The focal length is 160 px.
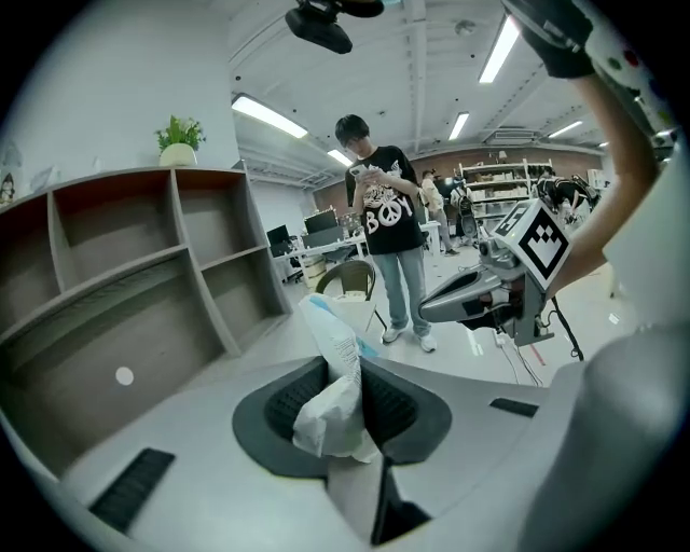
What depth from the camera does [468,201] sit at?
8.900 feet

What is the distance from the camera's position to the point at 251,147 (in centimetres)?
209.8

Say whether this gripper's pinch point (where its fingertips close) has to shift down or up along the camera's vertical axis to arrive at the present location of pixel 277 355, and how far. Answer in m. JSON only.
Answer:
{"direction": "down", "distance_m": 0.160}

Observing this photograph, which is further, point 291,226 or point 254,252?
point 291,226

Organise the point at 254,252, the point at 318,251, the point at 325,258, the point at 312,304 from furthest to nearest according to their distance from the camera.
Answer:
the point at 325,258 > the point at 318,251 > the point at 254,252 > the point at 312,304

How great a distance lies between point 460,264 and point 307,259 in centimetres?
271.3

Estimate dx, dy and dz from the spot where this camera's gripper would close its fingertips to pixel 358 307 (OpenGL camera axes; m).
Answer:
(0.041, -0.051, -0.423)

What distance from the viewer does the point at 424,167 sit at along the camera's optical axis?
3.825 metres

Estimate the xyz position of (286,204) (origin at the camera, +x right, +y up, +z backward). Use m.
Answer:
(-1.671, 2.099, -4.319)

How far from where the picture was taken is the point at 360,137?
78.7cm

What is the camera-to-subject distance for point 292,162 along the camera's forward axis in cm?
314.6

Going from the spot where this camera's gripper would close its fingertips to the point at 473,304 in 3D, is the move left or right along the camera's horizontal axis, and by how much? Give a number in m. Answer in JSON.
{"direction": "right", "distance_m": 0.135}

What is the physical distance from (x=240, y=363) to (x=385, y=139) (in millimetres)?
4639

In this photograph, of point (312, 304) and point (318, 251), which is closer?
point (312, 304)

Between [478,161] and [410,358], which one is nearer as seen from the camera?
[410,358]

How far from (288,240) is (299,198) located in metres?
2.519

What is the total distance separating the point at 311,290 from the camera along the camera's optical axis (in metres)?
3.133

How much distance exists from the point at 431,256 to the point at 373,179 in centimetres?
291.4

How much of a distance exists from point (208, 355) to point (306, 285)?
2.941 m

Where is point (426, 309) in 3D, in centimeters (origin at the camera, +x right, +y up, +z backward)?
(9.9, -4.0, -18.0)

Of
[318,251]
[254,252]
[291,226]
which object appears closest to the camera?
[254,252]

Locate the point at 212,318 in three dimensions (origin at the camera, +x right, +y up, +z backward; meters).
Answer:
(-0.365, -0.117, -0.371)

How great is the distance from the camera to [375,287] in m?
2.524

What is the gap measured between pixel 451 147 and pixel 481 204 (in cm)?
186.5

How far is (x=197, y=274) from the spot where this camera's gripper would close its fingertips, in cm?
43.3

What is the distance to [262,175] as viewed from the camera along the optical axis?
128.26 inches

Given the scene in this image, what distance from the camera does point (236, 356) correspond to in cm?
40.8
